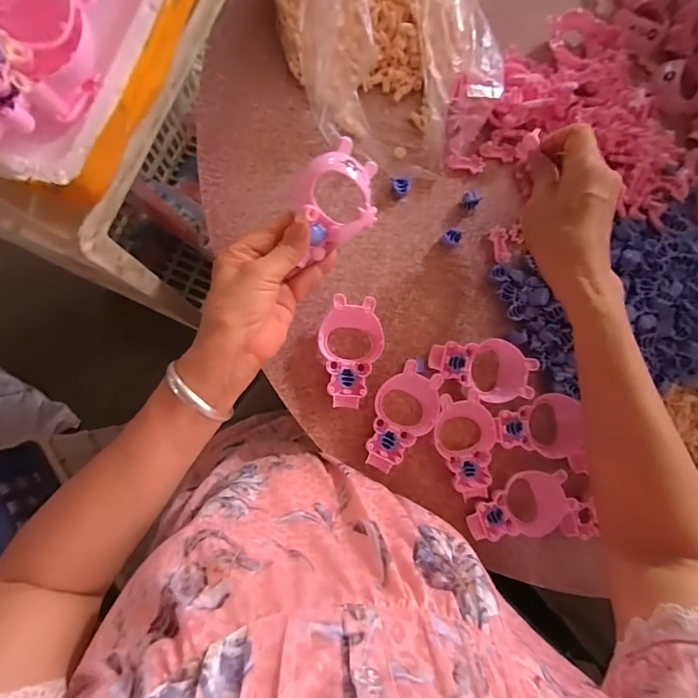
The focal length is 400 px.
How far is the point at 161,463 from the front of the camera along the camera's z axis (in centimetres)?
28.9

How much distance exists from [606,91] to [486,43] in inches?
5.88

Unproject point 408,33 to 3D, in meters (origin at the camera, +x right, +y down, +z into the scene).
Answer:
(0.061, -0.321, 0.404)

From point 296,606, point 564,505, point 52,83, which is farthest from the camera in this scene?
point 564,505

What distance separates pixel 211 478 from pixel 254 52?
0.428m

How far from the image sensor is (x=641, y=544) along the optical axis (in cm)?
29.0

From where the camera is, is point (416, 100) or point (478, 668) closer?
point (478, 668)

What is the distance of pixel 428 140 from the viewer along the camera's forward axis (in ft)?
1.356

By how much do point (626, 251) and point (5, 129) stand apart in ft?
1.683

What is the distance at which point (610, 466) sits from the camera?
311 mm

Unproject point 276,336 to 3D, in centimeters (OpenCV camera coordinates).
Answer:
(-5.6, -0.9, 30.6)

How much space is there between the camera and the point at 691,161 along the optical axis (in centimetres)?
46.1

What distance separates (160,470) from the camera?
0.959 feet

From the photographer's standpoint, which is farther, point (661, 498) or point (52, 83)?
point (661, 498)

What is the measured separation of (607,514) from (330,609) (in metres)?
0.240

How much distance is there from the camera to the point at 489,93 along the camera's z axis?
0.388m

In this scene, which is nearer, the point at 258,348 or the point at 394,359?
the point at 258,348

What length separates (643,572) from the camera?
287mm

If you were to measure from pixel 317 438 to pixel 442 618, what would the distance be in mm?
194

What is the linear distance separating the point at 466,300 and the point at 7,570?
0.437 metres

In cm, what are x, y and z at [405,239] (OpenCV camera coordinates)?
(5.8, -11.3, 40.8)

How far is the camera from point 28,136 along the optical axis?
9.69 inches

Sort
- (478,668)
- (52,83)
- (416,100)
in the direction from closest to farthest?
(478,668), (52,83), (416,100)
